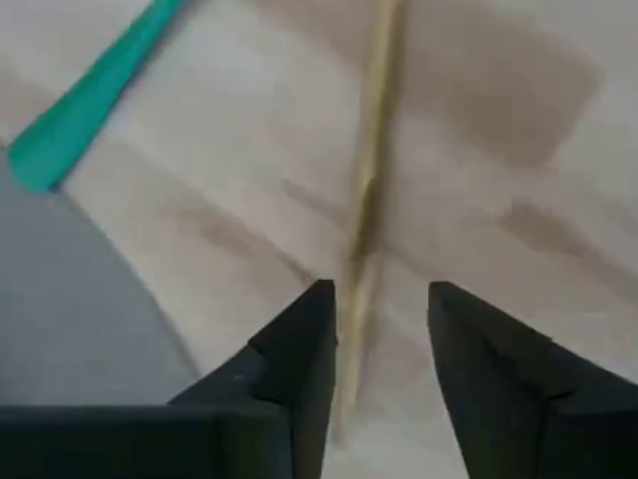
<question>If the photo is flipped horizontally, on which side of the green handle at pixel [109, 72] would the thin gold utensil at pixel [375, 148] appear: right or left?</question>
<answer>left</answer>
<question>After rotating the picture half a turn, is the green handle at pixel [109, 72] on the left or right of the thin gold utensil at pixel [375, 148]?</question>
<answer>right</answer>
